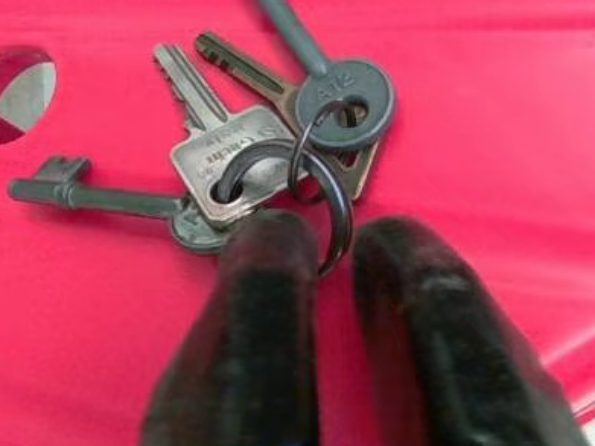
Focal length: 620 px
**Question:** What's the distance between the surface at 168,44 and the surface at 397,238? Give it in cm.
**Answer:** 8.2 centimetres

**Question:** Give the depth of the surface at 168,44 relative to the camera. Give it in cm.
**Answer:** 14.8 centimetres

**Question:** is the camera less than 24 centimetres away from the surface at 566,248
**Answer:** Yep

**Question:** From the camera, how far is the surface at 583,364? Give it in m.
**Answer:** 0.104 metres

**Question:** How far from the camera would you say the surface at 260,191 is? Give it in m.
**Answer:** 0.121 metres

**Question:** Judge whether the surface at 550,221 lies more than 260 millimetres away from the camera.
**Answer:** Nope

